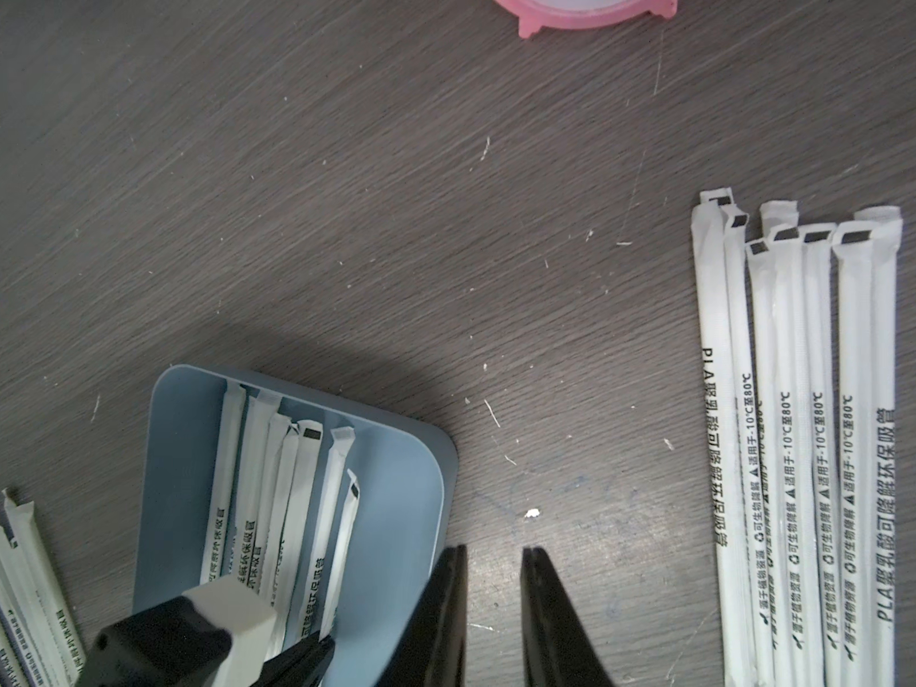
What's the fingertip-to-target distance if the target is the blue-grey storage box at (401, 459) (mm)? Reply in plain English.
The straight-line distance between the gripper tips and the blue-grey storage box at (401, 459) is 150 mm.

